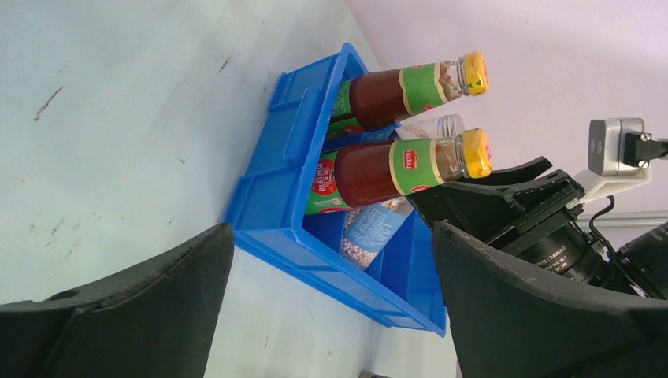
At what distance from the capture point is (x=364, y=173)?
9.95 inches

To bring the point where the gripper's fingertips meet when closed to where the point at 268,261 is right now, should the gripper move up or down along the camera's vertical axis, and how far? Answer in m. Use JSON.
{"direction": "down", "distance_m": 0.046}

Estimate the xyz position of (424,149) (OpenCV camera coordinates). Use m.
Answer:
(0.062, -0.029, 0.236)

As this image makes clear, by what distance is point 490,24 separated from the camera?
49.2 cm

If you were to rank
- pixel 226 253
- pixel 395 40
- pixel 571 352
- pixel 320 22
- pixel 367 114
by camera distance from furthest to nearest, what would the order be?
pixel 395 40
pixel 320 22
pixel 367 114
pixel 226 253
pixel 571 352

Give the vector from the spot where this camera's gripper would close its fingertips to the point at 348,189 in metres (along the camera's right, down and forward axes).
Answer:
(0.011, -0.018, 0.111)

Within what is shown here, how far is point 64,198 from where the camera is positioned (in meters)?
0.19

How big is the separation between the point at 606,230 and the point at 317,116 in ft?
2.81

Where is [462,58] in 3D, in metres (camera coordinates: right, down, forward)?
(0.098, -0.102, 0.262)

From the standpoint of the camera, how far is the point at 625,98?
1.774 feet

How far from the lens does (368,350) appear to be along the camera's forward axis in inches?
17.64

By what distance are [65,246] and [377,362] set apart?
405 millimetres

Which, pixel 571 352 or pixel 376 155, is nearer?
pixel 571 352

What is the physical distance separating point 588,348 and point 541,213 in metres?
0.20

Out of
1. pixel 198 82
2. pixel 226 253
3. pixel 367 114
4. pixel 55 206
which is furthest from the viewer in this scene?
pixel 367 114

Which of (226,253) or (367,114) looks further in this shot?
(367,114)

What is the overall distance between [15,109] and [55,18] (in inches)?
2.37

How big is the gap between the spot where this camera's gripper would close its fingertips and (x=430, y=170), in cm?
11.2

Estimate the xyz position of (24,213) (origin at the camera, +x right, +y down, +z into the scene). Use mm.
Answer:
(-162, 12, 174)

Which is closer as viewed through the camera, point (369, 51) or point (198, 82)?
point (198, 82)

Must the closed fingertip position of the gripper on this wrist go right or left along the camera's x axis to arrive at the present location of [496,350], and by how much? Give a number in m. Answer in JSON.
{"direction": "right", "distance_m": 0.045}

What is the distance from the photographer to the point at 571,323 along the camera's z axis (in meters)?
0.06

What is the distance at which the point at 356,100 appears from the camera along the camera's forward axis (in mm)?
298

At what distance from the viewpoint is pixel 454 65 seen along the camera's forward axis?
0.866 ft

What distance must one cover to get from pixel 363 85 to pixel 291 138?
0.08m

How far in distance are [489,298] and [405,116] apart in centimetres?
22.5

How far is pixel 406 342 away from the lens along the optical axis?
0.55 metres
